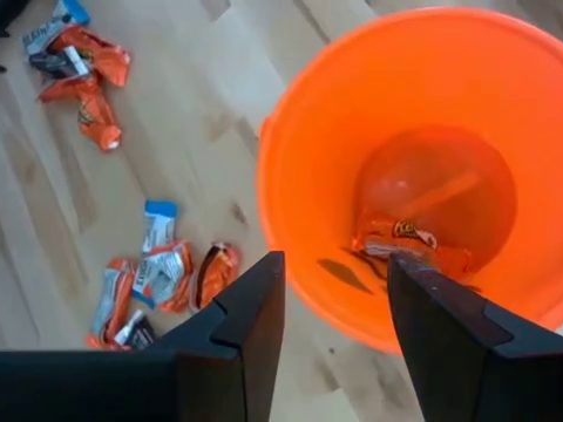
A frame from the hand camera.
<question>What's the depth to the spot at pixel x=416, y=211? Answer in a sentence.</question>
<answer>The range from the camera to the spot at pixel x=416, y=211 is 258 millimeters.</answer>
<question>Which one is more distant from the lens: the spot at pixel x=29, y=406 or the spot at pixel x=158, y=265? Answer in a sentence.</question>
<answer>Depth comparison of the spot at pixel x=29, y=406 and the spot at pixel x=158, y=265: the farther is the spot at pixel x=158, y=265.</answer>
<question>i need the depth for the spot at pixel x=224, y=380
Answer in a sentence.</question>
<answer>The distance between the lens and the spot at pixel x=224, y=380 is 54 millimeters.</answer>
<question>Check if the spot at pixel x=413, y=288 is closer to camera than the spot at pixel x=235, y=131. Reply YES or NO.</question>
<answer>YES</answer>
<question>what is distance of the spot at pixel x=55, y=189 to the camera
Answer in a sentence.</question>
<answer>From the viewpoint of this photo, the spot at pixel x=55, y=189 is 413 millimeters away.</answer>
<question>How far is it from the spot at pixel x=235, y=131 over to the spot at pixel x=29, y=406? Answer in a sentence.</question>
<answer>distance from the spot at pixel x=235, y=131 to the spot at pixel x=29, y=406 is roughly 302 millimeters</answer>
